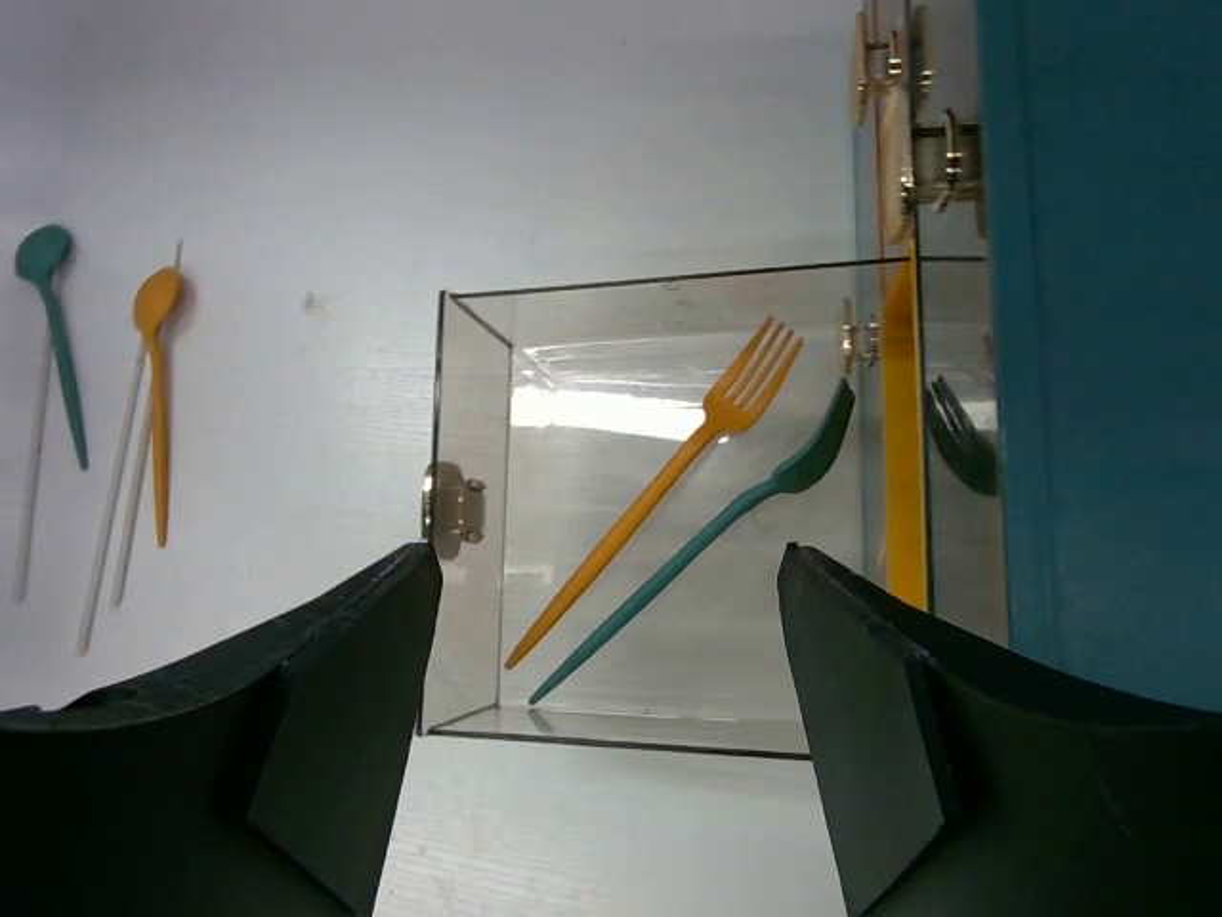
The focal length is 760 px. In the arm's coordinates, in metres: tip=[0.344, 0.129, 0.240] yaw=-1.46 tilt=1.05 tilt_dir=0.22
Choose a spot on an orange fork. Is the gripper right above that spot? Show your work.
Orange fork: at (739, 396)
Going straight down, the gripper lands at: (701, 584)
Gap right in the picture ≈ 0.024 m
Gap up in the picture ≈ 0.073 m
Picture right, in the arm's axes = (cos(yaw), sin(yaw)) = (cos(-1.46), sin(-1.46)) = (0.111, -0.994)
Picture up, in the arm's axes = (-sin(yaw), cos(yaw)) = (0.994, 0.111)
Move = gap right · picture right + gap up · picture up = 0.024 · (0.111, -0.994) + 0.073 · (0.994, 0.111) = (0.075, -0.016) m
Goal = tip + move = (0.344, 0.129) + (0.075, -0.016) = (0.419, 0.113) m
Length of the move = √(0.075² + (-0.016)²) = 0.077 m
Lined up (within 0.02 m)? 0.077 ≥ 0.02, so no
